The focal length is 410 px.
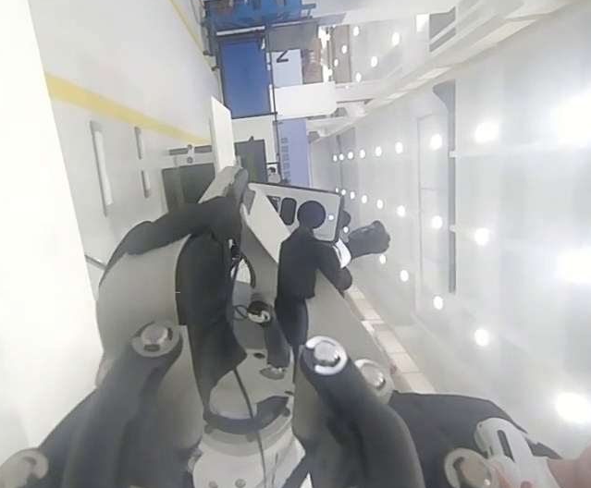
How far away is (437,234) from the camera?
7.640 m

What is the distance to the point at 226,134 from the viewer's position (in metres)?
2.296

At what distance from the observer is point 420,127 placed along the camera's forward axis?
7795mm

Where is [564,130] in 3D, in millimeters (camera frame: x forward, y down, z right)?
(5962, -1498, 3526)

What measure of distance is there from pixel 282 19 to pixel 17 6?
6.402 m

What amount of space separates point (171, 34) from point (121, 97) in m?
1.752

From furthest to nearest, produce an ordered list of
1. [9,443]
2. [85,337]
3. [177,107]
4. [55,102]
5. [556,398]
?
[556,398] → [177,107] → [55,102] → [85,337] → [9,443]

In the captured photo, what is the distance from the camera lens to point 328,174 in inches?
312.06

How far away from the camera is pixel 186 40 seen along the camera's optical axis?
14.789ft

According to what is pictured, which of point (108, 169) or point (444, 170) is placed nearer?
point (108, 169)

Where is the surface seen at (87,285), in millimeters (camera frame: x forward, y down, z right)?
(535, 57, -289)

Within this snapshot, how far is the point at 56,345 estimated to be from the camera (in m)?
0.444

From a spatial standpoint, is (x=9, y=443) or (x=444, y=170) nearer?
(x=9, y=443)

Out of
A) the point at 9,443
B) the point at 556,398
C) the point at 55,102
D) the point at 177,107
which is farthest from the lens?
the point at 556,398

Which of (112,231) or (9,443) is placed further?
(112,231)

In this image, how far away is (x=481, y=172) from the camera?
23.174 feet

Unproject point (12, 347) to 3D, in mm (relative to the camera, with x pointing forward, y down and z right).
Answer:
(368, 101, -275)

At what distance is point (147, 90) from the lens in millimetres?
3018

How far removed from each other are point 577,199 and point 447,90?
9.788ft

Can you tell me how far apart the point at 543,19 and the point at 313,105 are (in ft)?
11.223

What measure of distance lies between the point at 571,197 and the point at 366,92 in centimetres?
347.9

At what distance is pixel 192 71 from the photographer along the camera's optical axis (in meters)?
4.605

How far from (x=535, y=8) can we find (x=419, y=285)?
4.557m
